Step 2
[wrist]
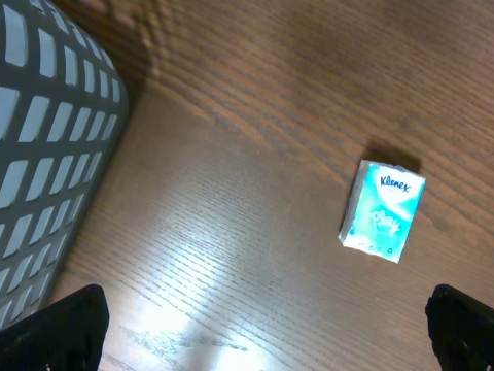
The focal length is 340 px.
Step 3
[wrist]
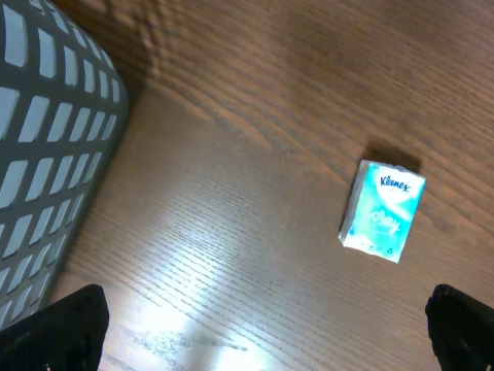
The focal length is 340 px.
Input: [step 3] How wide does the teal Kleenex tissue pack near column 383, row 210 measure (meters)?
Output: 0.055
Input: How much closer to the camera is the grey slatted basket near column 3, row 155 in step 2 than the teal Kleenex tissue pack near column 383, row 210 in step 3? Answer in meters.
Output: 0.122
